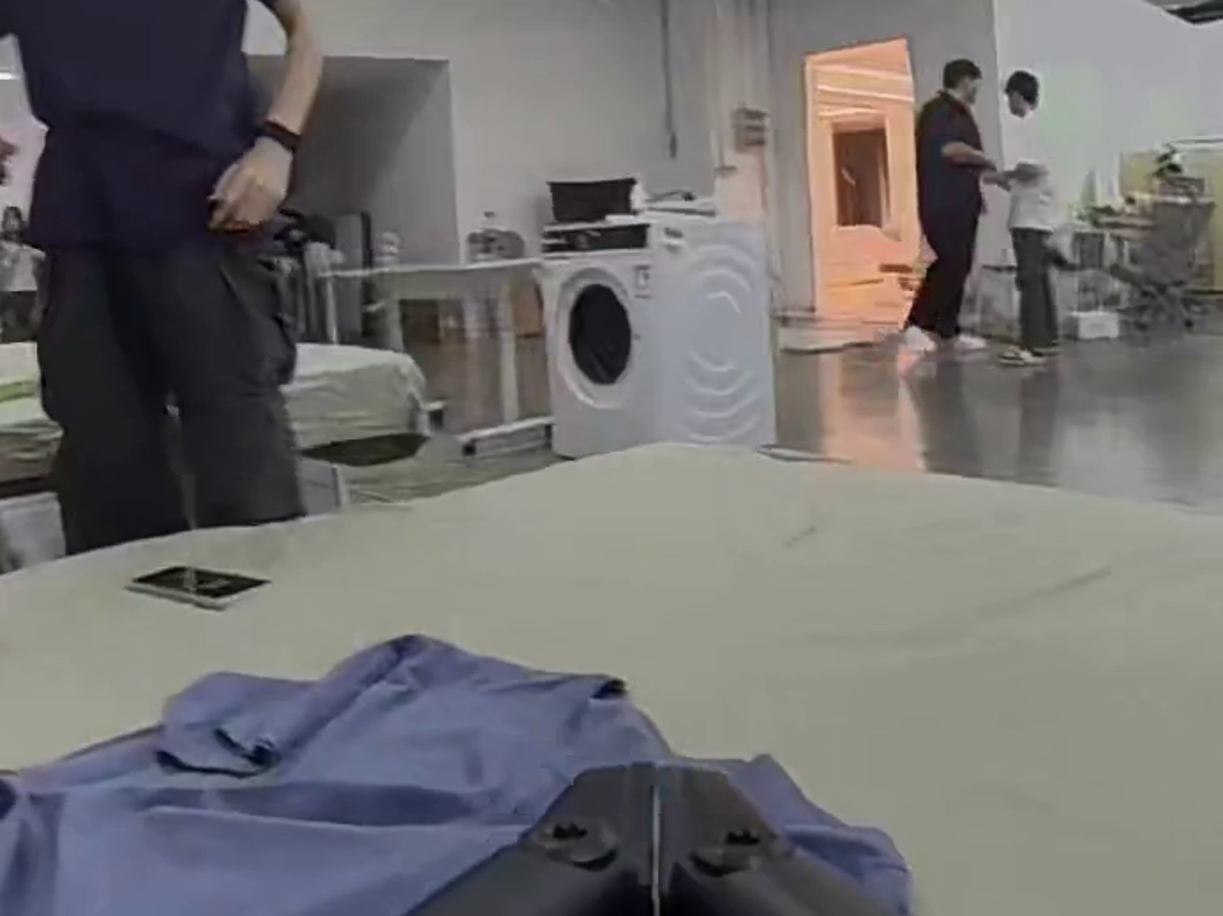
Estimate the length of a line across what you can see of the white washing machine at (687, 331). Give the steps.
True size: about 77.3 cm
Opposite edges: (548, 339), (770, 327)
Apparent size = sqrt((770 - 548)^2 + (339 - 327)^2) = 222 px
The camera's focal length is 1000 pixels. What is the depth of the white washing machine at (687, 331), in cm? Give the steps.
Depth = focal length * true size / apparent size = 1000 * 77.3 / 222 = 348.2 cm
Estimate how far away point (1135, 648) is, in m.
0.683
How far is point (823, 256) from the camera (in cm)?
771.0
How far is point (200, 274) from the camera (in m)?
1.287
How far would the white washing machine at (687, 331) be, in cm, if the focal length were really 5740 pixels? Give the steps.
Depth = focal length * true size / apparent size = 5740 * 77.3 / 222 = 1998.7 cm
